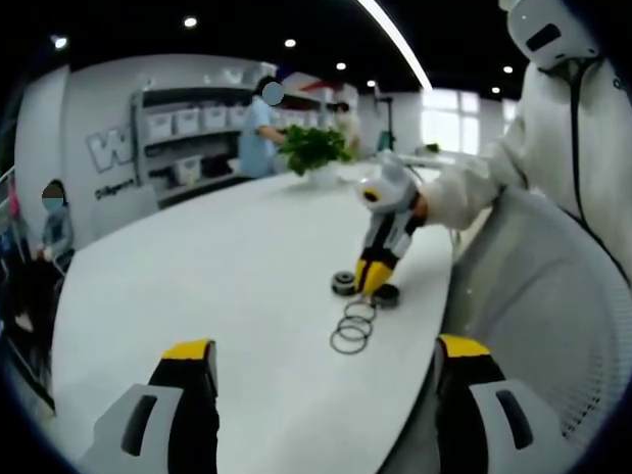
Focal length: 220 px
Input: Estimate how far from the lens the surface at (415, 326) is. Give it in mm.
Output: 244
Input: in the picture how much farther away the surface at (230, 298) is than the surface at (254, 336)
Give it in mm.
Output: 68
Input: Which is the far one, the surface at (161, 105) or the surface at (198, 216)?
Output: surface at (161, 105)
